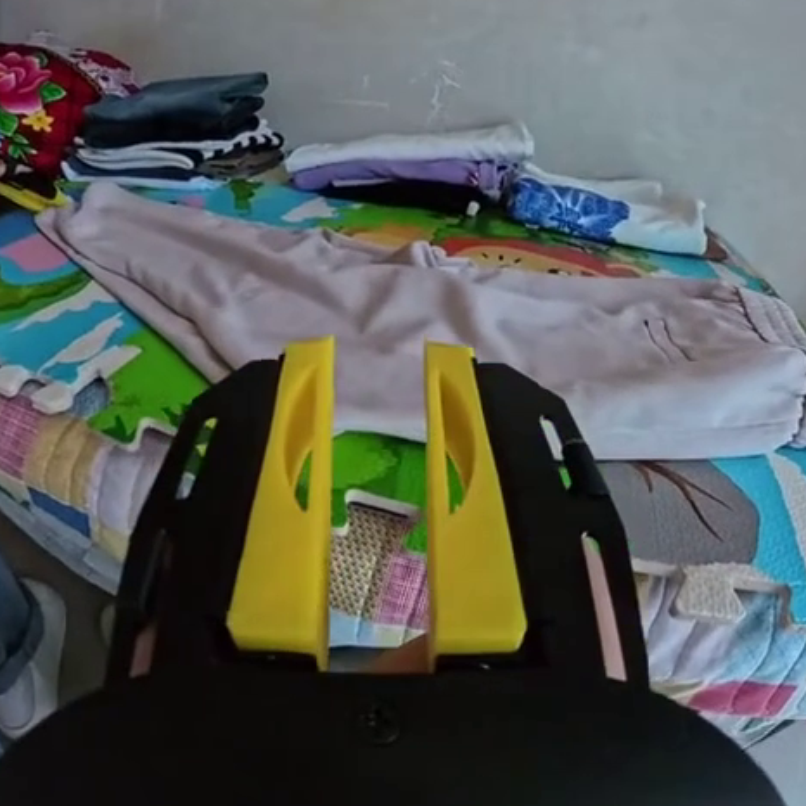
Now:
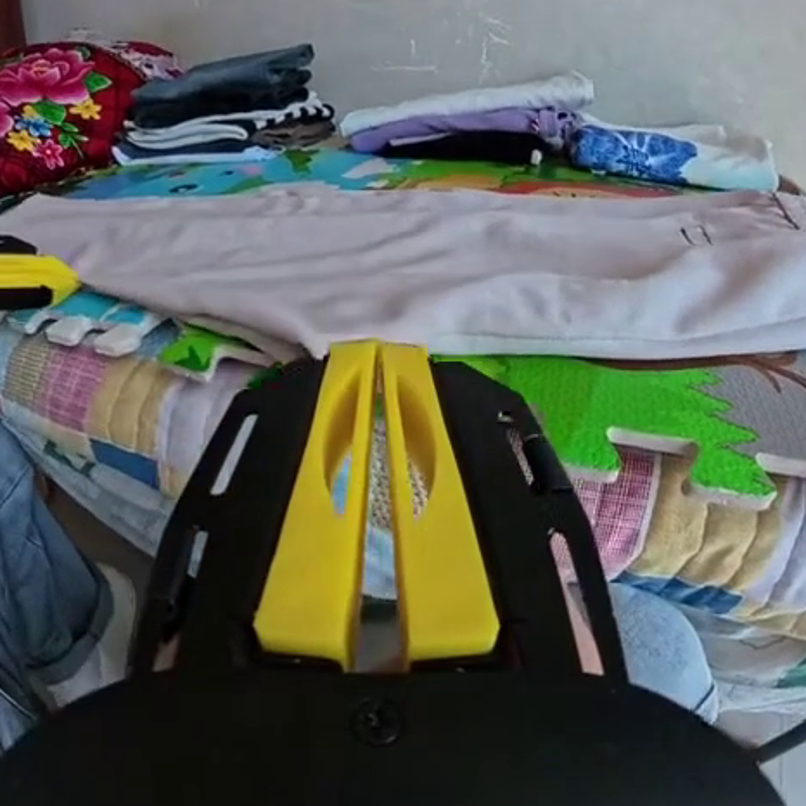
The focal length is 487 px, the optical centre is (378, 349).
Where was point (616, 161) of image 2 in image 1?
[549, 218]
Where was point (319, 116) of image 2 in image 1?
[268, 145]
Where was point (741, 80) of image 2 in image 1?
[685, 138]
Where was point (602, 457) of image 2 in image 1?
hidden
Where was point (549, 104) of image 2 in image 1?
[489, 158]
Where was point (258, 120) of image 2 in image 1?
[206, 150]
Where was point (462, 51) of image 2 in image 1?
[414, 90]
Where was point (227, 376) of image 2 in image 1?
[153, 445]
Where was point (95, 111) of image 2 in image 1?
[47, 123]
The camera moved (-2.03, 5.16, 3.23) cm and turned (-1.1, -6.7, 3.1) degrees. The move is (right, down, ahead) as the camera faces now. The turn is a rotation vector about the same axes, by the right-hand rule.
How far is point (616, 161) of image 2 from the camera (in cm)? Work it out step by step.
In image 1: (549, 218)
Lens distortion: too large to triangulate
Estimated depth: about 71.2 cm
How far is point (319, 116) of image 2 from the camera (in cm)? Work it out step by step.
In image 1: (268, 145)
Lens distortion: too large to triangulate
Estimated depth: about 104.2 cm
